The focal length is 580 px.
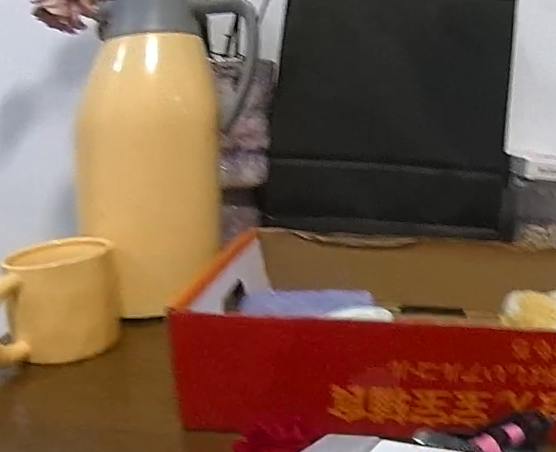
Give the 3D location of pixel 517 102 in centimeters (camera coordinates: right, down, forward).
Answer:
(29.2, -16.9, 68.1)

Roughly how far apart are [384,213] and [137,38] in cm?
32.0

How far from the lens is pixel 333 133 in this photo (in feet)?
2.044

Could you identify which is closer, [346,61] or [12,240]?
[346,61]

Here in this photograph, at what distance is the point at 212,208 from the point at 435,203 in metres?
0.241

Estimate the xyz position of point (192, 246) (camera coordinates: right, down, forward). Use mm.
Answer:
(-77, 16, 512)

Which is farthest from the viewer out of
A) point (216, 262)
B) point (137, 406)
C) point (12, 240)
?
point (12, 240)

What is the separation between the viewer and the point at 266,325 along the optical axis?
0.937 ft

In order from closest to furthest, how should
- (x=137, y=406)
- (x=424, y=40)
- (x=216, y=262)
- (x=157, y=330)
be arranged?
(x=137, y=406) → (x=216, y=262) → (x=157, y=330) → (x=424, y=40)

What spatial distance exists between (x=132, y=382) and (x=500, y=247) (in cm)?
32.4

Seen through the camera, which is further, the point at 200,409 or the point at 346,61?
the point at 346,61

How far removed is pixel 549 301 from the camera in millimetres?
353

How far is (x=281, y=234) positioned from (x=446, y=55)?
0.268 metres

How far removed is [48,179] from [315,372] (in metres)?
0.649

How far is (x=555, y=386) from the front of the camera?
0.875 feet

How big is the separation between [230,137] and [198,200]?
0.137 metres

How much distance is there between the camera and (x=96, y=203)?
0.490m

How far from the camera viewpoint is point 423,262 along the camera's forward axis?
0.494 meters

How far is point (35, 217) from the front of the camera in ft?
2.687

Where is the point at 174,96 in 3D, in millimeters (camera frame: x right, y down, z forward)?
(-92, -114, 486)

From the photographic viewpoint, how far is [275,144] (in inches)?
25.03

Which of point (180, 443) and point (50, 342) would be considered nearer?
point (180, 443)

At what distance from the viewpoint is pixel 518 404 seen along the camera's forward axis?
0.895 ft
